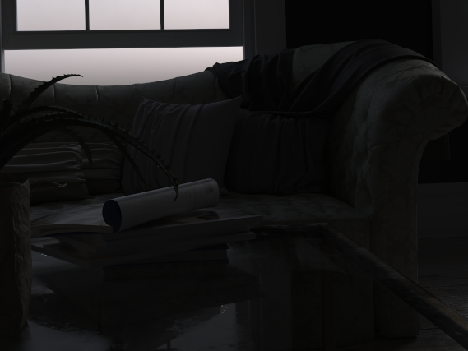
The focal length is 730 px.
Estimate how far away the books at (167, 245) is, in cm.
141.7
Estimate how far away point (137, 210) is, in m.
1.33
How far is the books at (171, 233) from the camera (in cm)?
140.9
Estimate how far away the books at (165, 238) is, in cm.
141.3
